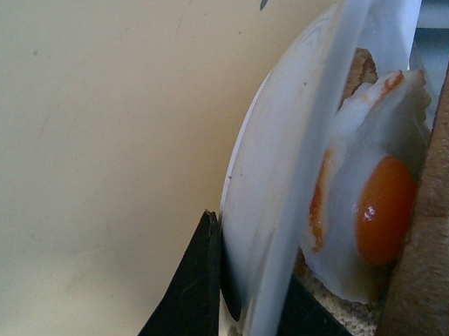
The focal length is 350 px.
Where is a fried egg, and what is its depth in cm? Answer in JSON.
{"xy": [351, 242], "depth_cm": 10.5}
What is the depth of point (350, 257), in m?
0.106
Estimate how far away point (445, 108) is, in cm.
9.6
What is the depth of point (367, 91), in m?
0.117
